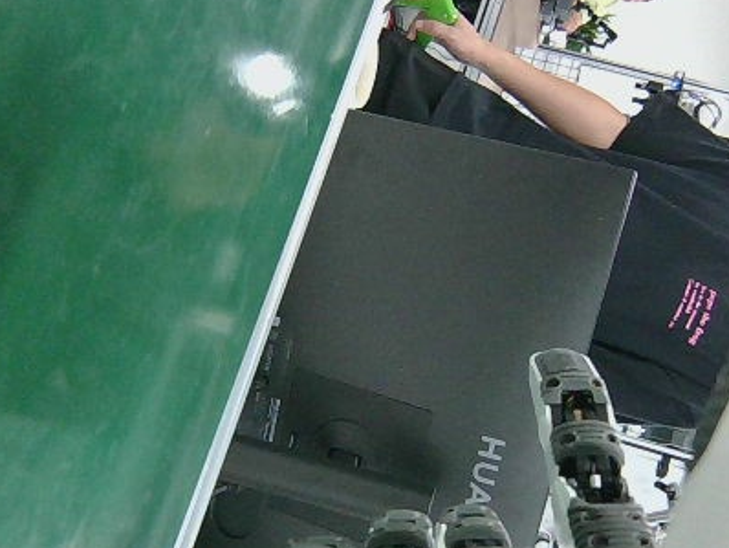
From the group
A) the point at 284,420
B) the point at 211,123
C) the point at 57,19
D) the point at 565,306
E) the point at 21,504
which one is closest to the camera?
the point at 57,19

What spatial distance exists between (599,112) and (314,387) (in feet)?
3.211

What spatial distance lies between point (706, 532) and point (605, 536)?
10.6 cm

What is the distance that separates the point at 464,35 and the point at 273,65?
1288 mm

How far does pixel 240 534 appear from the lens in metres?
0.704

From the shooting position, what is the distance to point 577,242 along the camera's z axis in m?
0.606

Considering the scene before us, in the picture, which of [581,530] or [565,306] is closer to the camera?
[581,530]

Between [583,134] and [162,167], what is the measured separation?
4.476ft

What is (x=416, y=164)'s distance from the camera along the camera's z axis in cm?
64.7

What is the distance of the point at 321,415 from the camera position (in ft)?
2.213

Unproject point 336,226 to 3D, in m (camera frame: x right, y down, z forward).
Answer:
(-0.022, -0.036, 0.669)

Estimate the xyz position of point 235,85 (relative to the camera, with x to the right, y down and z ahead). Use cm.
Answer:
(-3.3, -4.8, 22.4)

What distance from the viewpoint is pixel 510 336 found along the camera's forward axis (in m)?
0.622

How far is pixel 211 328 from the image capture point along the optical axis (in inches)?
9.89

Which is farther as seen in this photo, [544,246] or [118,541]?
[544,246]

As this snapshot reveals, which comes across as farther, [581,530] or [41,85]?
[581,530]

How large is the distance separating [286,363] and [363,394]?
70 millimetres

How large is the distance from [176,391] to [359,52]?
150mm

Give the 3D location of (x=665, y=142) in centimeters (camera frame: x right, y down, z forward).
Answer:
(50.1, -22.0, 140.8)

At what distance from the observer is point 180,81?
19.7cm

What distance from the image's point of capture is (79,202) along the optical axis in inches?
6.71

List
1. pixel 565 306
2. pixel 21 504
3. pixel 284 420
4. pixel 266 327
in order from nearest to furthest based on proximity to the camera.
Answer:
pixel 21 504
pixel 266 327
pixel 565 306
pixel 284 420

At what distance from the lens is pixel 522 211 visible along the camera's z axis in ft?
2.031
